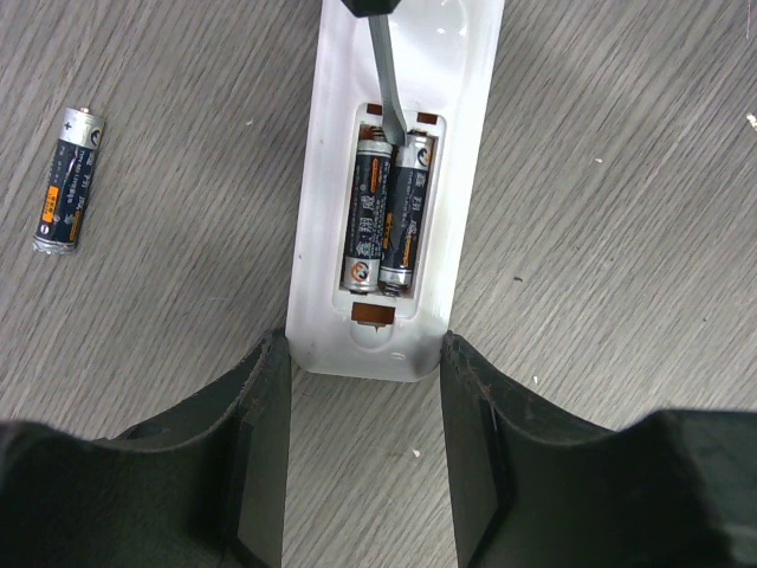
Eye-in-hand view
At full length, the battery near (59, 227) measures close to 4.2 cm.
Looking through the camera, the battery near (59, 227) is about 13.1 cm away.
